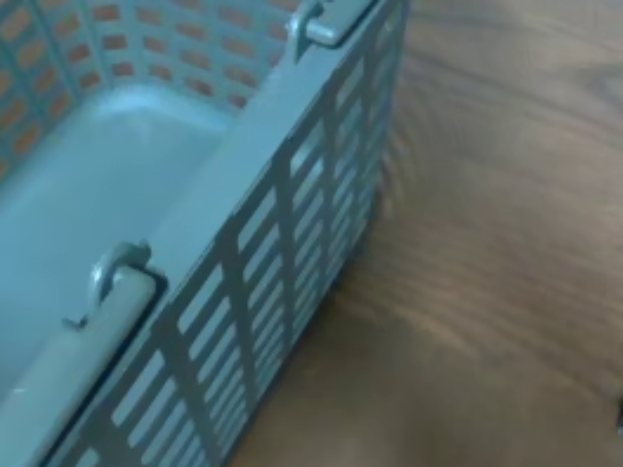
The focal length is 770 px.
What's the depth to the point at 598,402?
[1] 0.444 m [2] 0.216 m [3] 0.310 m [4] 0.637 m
1
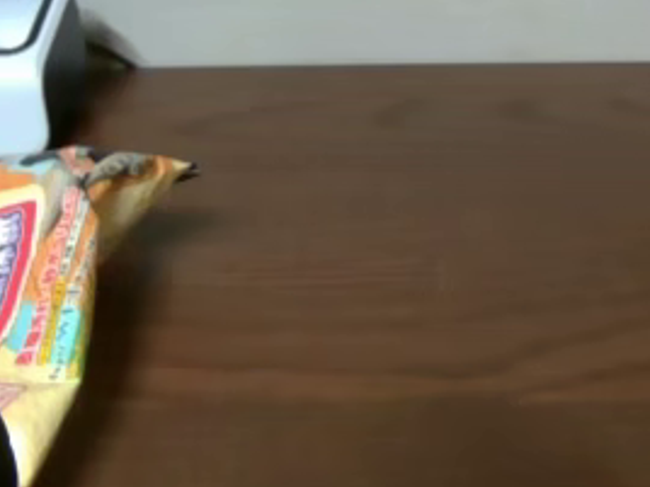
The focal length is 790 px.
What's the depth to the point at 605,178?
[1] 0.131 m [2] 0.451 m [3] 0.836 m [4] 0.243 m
2
